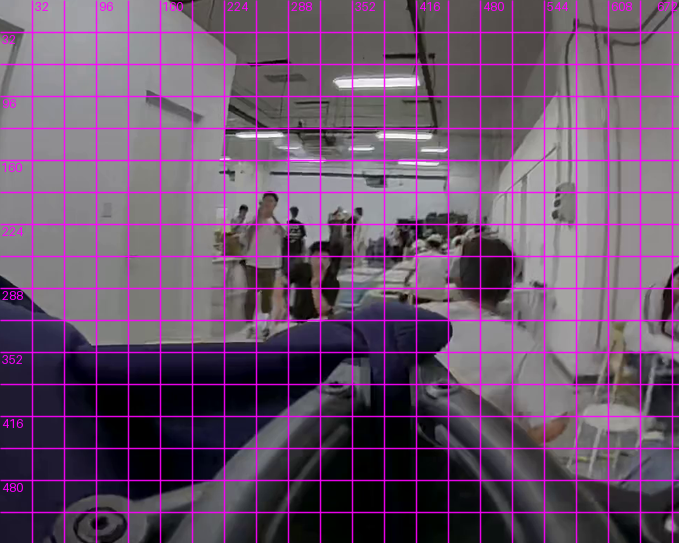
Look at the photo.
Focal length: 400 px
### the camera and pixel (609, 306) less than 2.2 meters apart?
no

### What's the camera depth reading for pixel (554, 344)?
Its depth is about 3.78 meters.

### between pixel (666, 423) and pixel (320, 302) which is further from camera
I'd go with pixel (320, 302).

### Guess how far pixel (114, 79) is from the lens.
Its depth is about 2.38 meters.

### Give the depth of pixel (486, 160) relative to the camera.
Pixel (486, 160) sits about 7.04 meters away.

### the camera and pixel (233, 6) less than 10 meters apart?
yes

